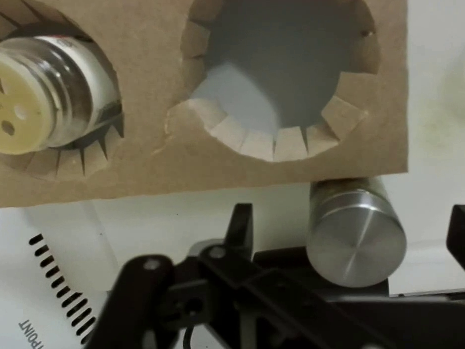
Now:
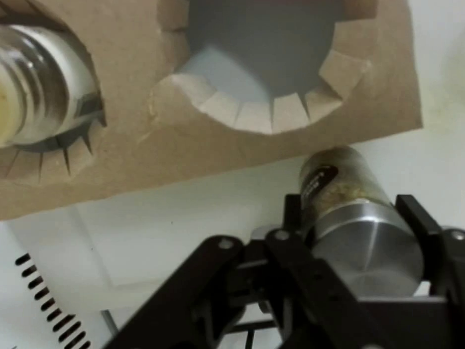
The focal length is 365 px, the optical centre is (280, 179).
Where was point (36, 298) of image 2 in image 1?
[47, 276]
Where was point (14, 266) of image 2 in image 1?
[27, 245]
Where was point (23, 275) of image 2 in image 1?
[35, 254]
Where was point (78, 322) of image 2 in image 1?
[85, 299]
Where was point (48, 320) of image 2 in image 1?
[57, 296]
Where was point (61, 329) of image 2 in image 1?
[70, 305]
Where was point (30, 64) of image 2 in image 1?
[58, 74]
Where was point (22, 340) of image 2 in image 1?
[34, 312]
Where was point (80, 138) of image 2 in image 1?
[97, 142]
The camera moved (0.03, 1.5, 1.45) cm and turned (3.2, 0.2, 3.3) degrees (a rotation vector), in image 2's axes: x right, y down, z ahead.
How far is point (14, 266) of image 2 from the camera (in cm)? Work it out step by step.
Same point in image 1: (27, 245)
Lens distortion: small
Corrected for the turn = (27, 245) rotated by (-3.2, -0.2, -3.3) degrees = (27, 281)
Shift in y = 281 − 266 = 15 px
Pixels from centre = 281 − 179 = 102 px
Depth = (focal length × move down − pixels from centre × move ahead) / shift = (365 × 1.5 − 102 × 1.45) / 15 = (547.5 − 147.9) / 15 = 399.6 / 15 = 26.6 cm
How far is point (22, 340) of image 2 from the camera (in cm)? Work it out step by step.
Same point in image 1: (34, 312)
Lens distortion: small
Corrected for the turn = (34, 312) rotated by (-3.2, -0.2, -3.3) degrees = (35, 350)
Shift in x = 35 − 22 = 13 px
Pixels from centre = 35 − 280 = -245 px
Depth = (focal length × move right − pixels from centre × move ahead) / shift = (365 × 0.03 − (-245) × 1.45) / 13 = (10.95 − (-355.25)) / 13 = 366.2 / 13 = 28.2 cm
